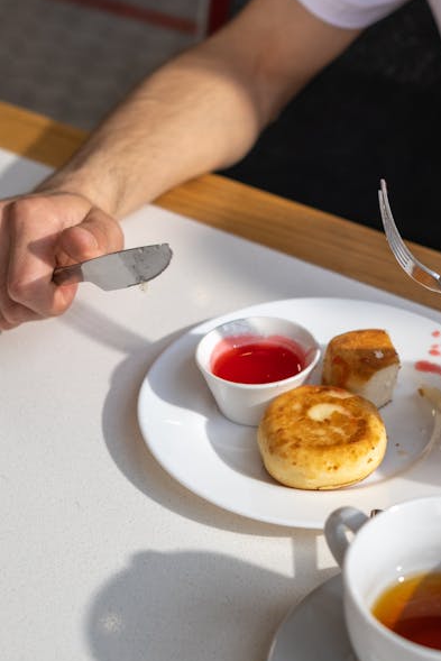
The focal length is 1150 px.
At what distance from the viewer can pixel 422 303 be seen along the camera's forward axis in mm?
1078

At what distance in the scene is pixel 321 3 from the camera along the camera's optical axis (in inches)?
55.5

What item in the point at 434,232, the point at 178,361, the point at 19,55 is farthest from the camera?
the point at 19,55

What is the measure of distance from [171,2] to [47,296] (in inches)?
127

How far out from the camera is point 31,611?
2.54 feet

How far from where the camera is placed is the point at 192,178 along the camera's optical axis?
1.28 meters

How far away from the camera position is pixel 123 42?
149 inches

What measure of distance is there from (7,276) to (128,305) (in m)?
0.12

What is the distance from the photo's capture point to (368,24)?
1.46 metres

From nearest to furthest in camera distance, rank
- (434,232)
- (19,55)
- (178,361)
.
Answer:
(178,361) < (434,232) < (19,55)

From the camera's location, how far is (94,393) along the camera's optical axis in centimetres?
98

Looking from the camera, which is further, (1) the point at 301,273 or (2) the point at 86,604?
(1) the point at 301,273

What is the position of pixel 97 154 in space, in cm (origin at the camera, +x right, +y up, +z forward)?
(-13, 18, 120)

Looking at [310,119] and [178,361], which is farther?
[310,119]

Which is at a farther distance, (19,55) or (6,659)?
(19,55)

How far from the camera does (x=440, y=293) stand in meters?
1.08

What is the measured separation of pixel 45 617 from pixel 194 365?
0.28 meters

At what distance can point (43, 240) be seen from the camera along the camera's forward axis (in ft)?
3.39

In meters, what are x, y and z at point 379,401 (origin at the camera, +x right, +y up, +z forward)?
(0.13, -0.06, 0.93)

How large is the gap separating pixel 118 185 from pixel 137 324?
0.59 ft

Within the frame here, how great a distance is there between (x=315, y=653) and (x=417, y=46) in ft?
3.45

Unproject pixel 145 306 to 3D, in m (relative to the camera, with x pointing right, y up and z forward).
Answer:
(-0.07, 0.02, 1.08)

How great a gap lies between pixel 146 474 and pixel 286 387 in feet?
0.43
